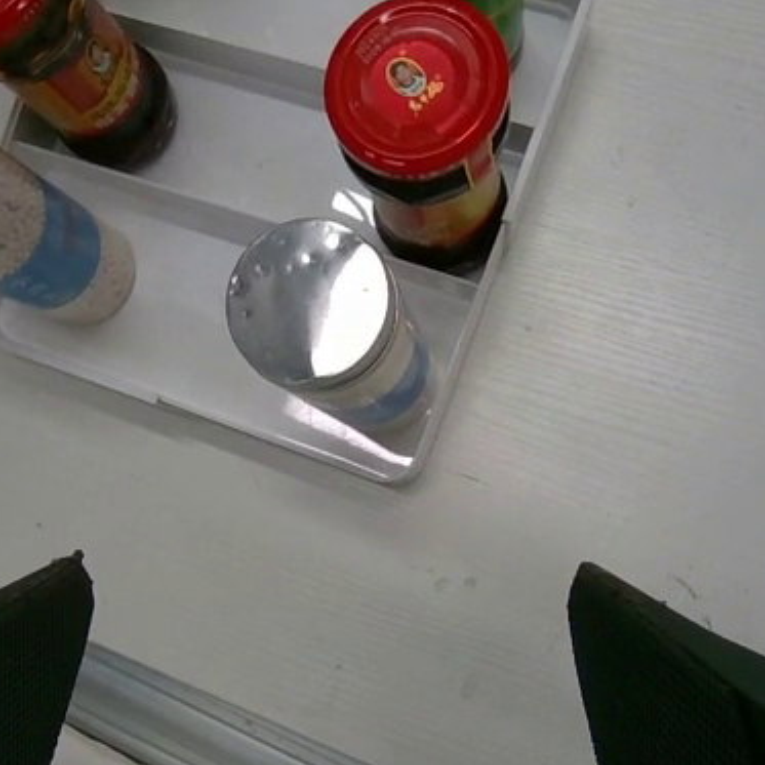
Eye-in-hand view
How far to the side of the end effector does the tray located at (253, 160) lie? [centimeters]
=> Left 5.5 cm.
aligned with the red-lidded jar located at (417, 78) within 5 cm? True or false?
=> True.
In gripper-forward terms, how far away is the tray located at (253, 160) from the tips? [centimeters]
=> 32.8 cm.
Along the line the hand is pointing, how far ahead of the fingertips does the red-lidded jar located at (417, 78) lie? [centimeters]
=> 20.5 cm.
